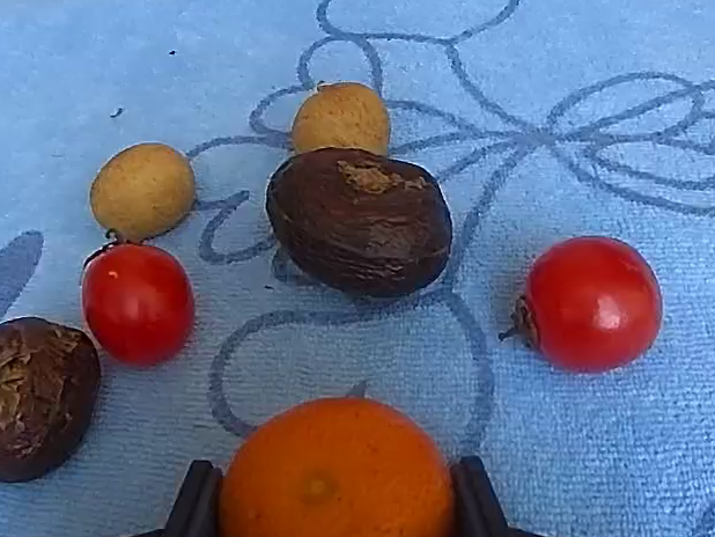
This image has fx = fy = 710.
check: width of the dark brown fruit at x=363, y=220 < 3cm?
no
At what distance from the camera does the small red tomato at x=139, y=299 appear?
14.8cm
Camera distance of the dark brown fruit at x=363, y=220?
14.8cm
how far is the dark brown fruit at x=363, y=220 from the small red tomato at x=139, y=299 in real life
5.0cm
